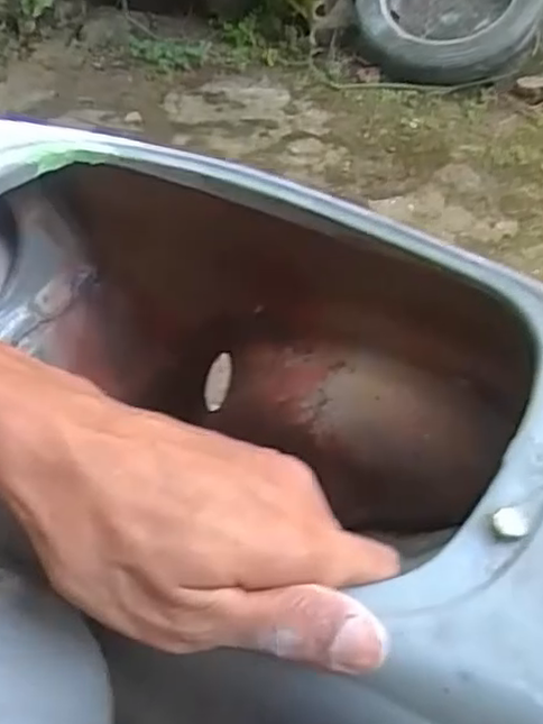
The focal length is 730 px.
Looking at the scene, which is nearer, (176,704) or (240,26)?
(176,704)

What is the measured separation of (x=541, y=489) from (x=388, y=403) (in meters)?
0.180

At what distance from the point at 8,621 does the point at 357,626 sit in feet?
0.461

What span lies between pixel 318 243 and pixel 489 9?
1.299 m

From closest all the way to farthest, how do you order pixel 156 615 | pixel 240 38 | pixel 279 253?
1. pixel 156 615
2. pixel 279 253
3. pixel 240 38

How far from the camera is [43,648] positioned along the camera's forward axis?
11.57 inches

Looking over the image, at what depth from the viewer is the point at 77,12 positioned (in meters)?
1.687

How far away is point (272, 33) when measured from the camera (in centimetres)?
155.5

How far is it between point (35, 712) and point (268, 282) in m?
0.327

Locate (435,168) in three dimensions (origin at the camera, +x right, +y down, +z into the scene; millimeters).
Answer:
(295, -346, 1292)

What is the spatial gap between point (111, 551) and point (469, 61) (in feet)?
4.673

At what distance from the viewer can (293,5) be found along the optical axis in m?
1.546

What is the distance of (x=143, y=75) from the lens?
149.3 cm

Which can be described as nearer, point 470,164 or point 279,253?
point 279,253

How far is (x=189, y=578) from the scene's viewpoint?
24.3 centimetres

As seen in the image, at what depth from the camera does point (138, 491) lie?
0.252 m

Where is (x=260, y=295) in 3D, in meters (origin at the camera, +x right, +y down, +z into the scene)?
(-0.007, -0.049, 0.540)

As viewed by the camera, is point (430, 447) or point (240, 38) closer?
point (430, 447)

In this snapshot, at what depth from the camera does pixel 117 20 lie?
1563mm

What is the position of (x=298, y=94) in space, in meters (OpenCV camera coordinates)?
(0.057, -0.541, 1.464)

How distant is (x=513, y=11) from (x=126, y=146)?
119.7cm

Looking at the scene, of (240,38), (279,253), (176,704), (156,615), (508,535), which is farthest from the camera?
(240,38)

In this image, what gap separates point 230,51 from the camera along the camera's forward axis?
60.52 inches
